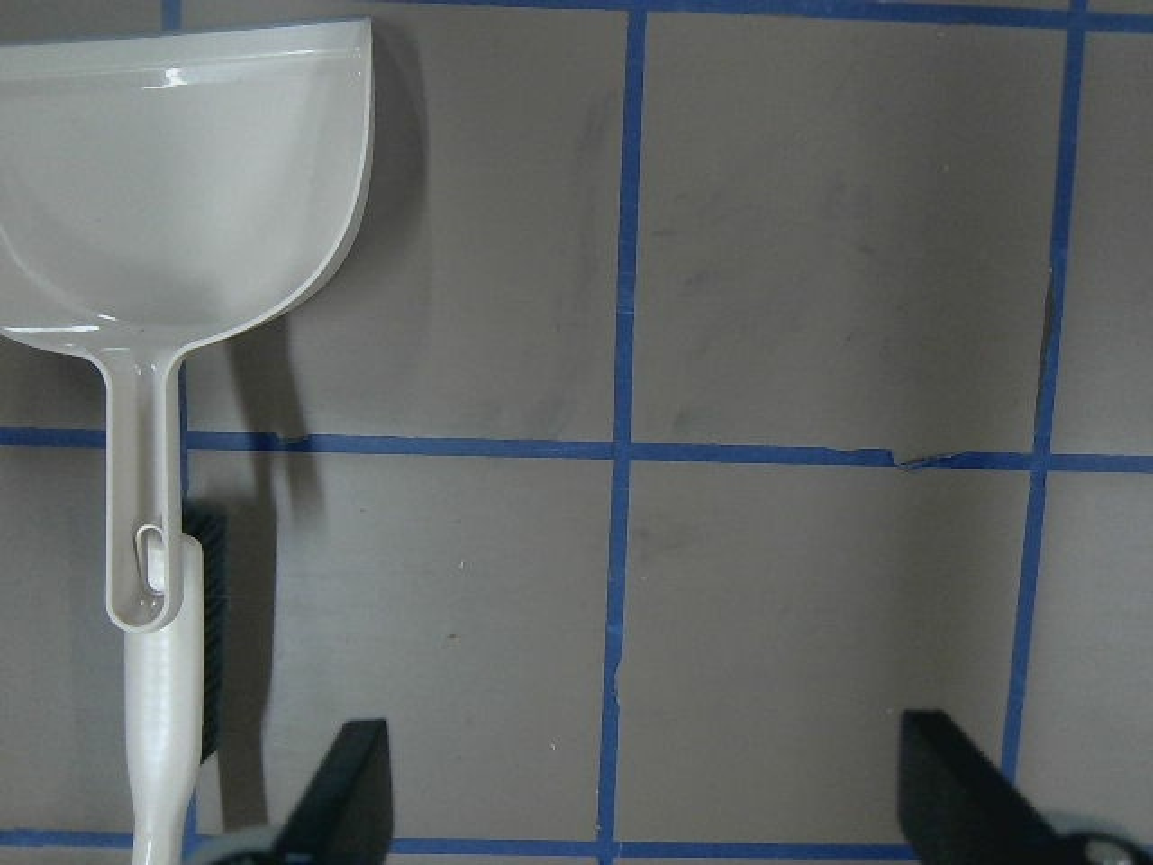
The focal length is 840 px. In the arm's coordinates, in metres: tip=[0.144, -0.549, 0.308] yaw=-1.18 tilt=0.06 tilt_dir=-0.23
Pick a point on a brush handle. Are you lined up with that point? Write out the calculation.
Brush handle: pixel (163, 658)
Where the gripper would land: (588, 509)
Offset right in the image: about -0.213 m
Offset up in the image: about -0.059 m
Image right, in the arm's axes = (cos(yaw), sin(yaw)) = (cos(-1.18), sin(-1.18)) = (0.381, -0.925)
Image up, in the arm's axes = (-sin(yaw), cos(yaw)) = (0.925, 0.381)
Move = offset right * image right + offset up * image up = -0.213 * (0.381, -0.925) + (-0.059) * (0.925, 0.381) = (-0.136, 0.175) m
New position = tip + move = (0.144, -0.549) + (-0.136, 0.175) = (0.008, -0.374) m
Distance to move = sqrt((-0.136)^2 + 0.175^2) = 0.222 m
Lined up (within 0.02 m)? 0.222 >= 0.02, so no
